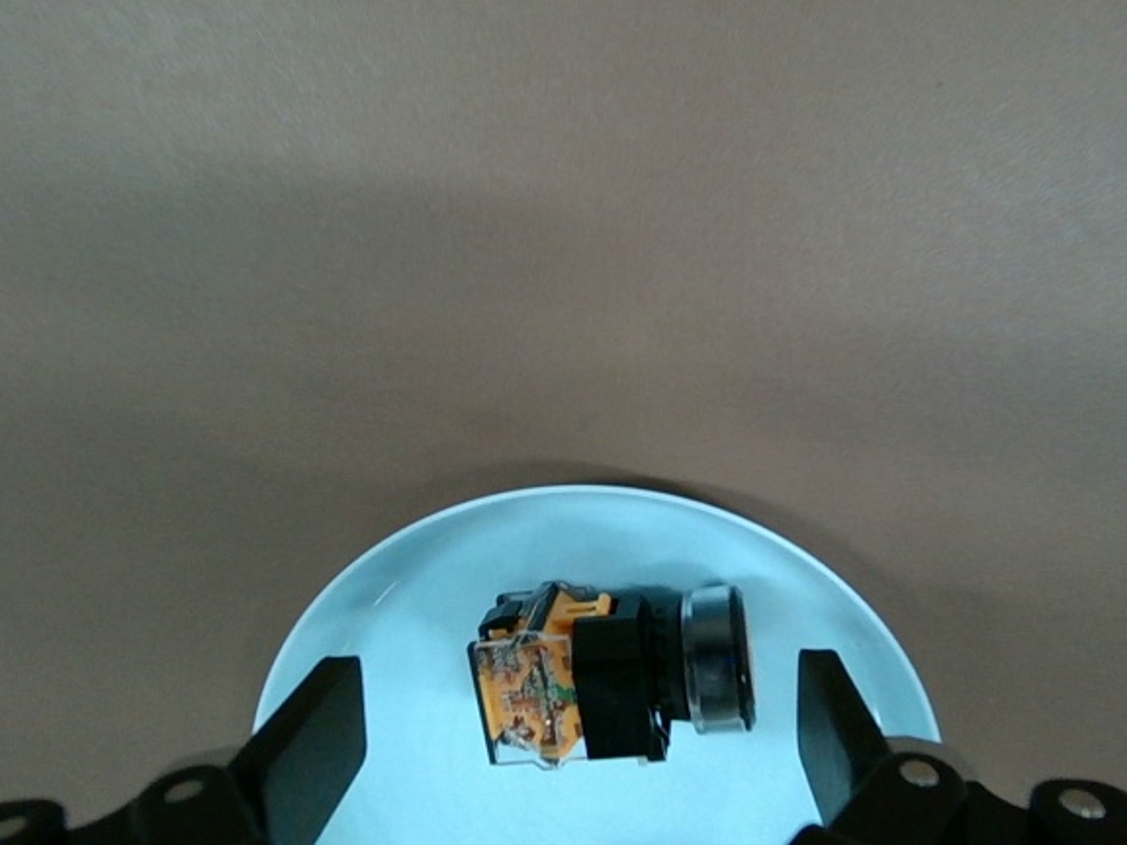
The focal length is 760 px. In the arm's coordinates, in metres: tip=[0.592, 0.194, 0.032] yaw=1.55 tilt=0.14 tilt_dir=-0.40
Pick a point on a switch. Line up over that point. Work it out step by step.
Switch: pixel (587, 679)
Spot straight below the gripper: (593, 623)
Gap right in the picture ≈ -0.001 m
Gap up in the picture ≈ -0.011 m
Picture right, in the arm's axes = (cos(yaw), sin(yaw)) = (cos(1.55), sin(1.55)) = (0.021, 1.000)
Picture up, in the arm's axes = (-sin(yaw), cos(yaw)) = (-1.000, 0.021)
Move = gap right × picture right + gap up × picture up = -0.001 × (0.021, 1.000) + (-0.011) × (-1.000, 0.021) = (0.011, -0.001) m
Goal = tip + move = (0.592, 0.194) + (0.011, -0.001) = (0.603, 0.193) m
Length of the move = √(0.011² + (-0.001)²) = 0.011 m
Lined up already (within 0.02 m)? 0.011 < 0.02, so yes
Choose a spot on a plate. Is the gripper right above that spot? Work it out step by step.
Plate: pixel (402, 621)
Spot straight below the gripper: (593, 623)
Gap right in the picture ≈ -0.055 m
Gap up in the picture ≈ -0.012 m
Picture right, in the arm's axes = (cos(yaw), sin(yaw)) = (cos(1.55), sin(1.55)) = (0.021, 1.000)
Picture up, in the arm's axes = (-sin(yaw), cos(yaw)) = (-1.000, 0.021)
Move = gap right × picture right + gap up × picture up = -0.055 × (0.021, 1.000) + (-0.012) × (-1.000, 0.021) = (0.011, -0.055) m
Goal = tip + move = (0.592, 0.194) + (0.011, -0.055) = (0.603, 0.139) m
Length of the move = √(0.011² + (-0.055)²) = 0.056 m
Lined up (within 0.02 m)? 0.056 ≥ 0.02, so no
